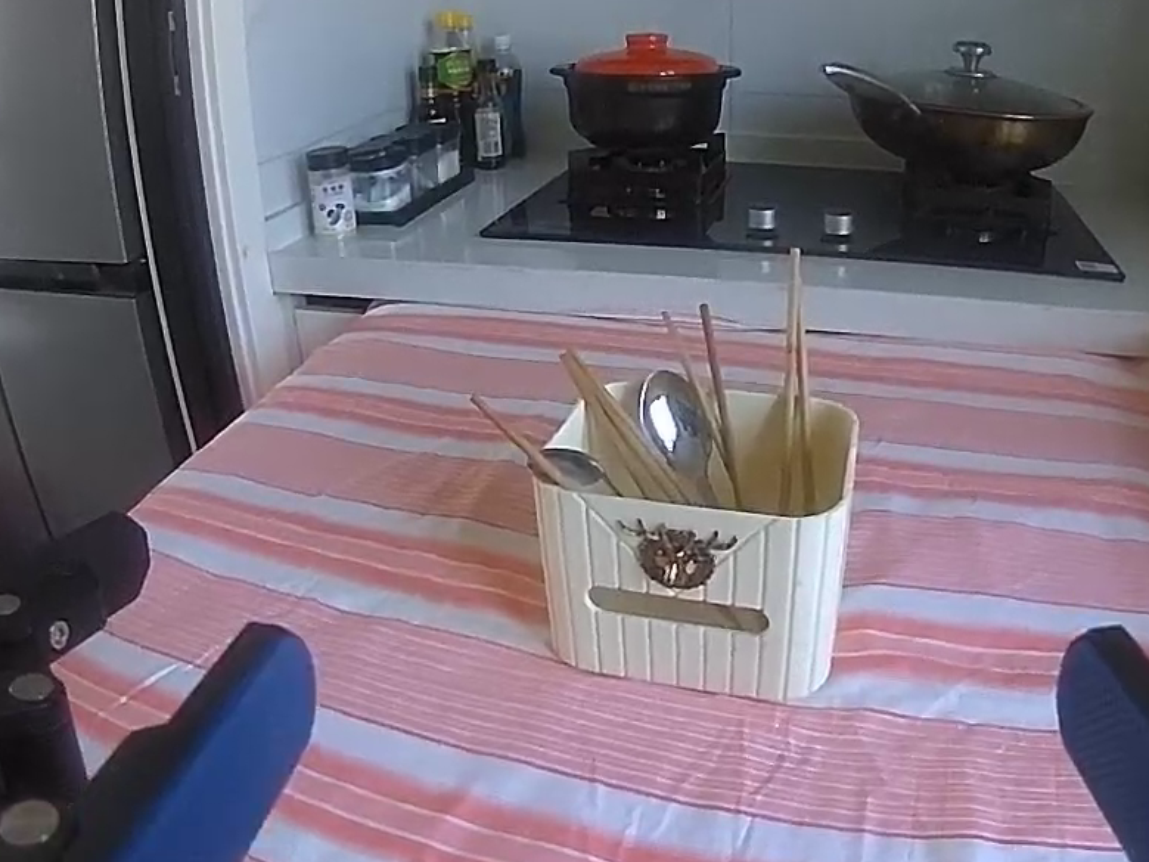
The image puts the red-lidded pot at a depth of 110.0 cm.
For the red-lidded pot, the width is 20.1 cm.
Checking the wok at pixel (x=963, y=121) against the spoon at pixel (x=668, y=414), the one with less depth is the spoon.
